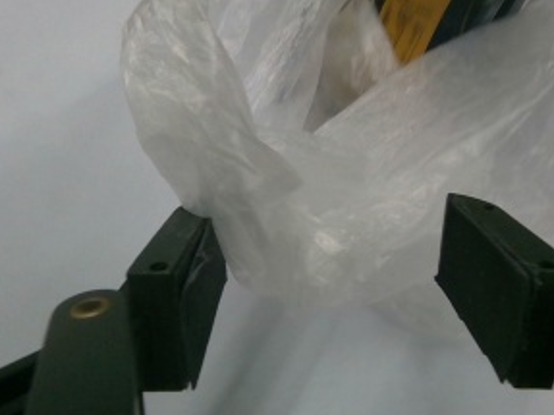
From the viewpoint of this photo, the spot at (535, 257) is 2.8 inches away.
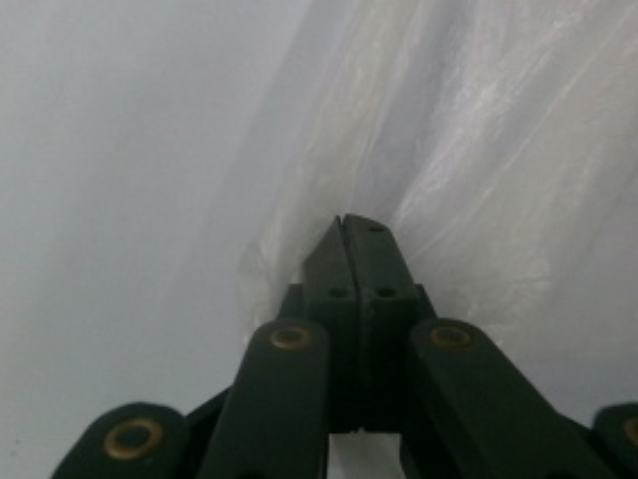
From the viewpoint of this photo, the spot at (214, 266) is 4.7 inches away.
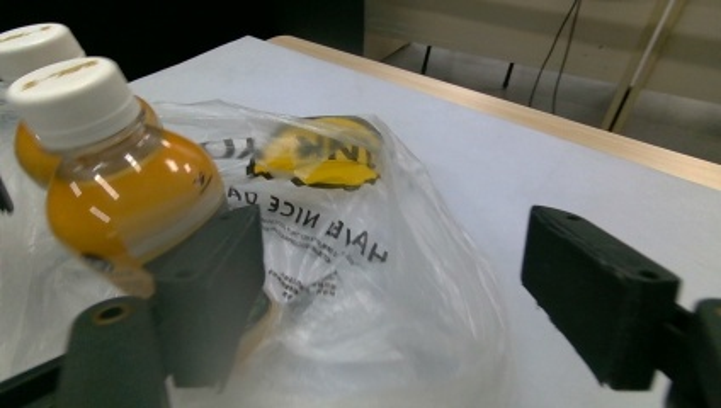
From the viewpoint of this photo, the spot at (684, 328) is 2.5 inches away.
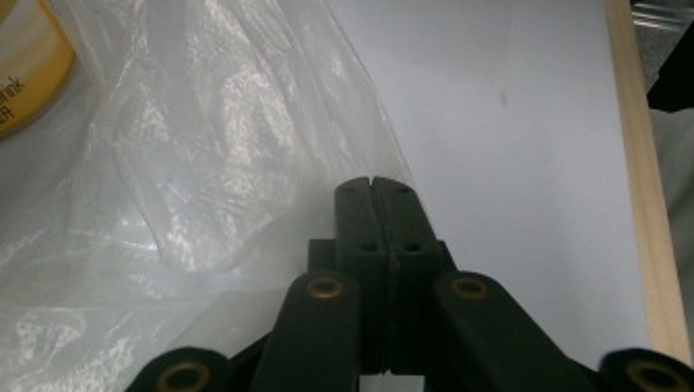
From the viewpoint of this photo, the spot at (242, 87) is 4.4 inches away.
